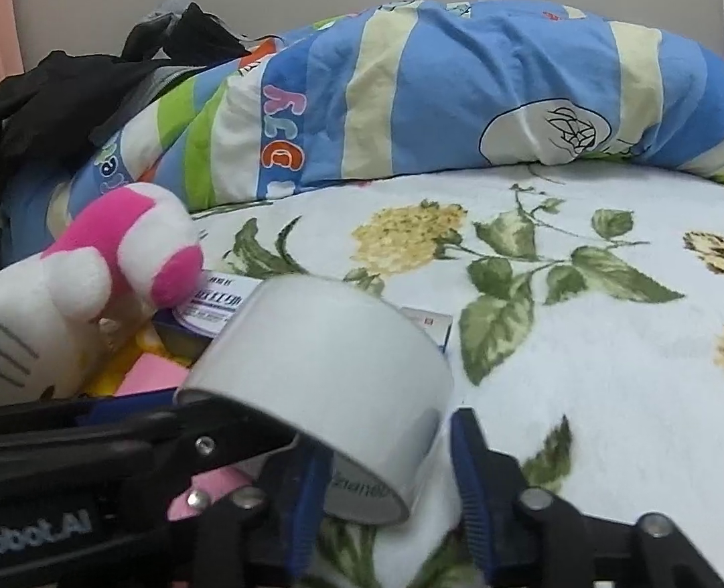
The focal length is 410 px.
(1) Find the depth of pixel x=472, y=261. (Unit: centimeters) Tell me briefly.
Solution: Pixel x=472, y=261 sits 25 centimeters from the camera.
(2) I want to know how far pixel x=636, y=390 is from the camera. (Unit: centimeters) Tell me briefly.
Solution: The estimated depth of pixel x=636, y=390 from the camera is 14 centimeters.
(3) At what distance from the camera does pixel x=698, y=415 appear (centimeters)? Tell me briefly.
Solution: The depth of pixel x=698, y=415 is 12 centimeters.
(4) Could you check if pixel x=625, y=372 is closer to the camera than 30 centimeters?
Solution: yes
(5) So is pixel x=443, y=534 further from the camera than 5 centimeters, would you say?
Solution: yes
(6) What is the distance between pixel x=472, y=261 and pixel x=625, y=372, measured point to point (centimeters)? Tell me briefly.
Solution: Pixel x=472, y=261 and pixel x=625, y=372 are 12 centimeters apart.
